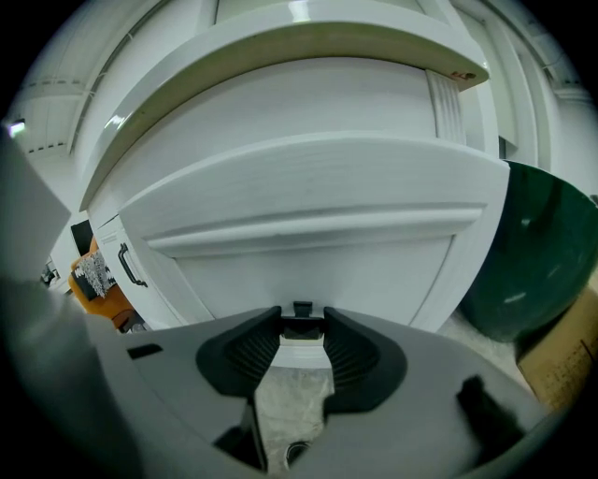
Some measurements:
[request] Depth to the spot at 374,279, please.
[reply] 9.1cm
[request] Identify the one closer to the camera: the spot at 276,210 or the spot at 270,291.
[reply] The spot at 276,210
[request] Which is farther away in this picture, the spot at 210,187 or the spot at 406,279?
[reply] The spot at 406,279
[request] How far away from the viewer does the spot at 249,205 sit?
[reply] 6.8cm
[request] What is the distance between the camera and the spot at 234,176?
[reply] 6.2cm
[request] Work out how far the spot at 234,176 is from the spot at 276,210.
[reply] 2.7cm
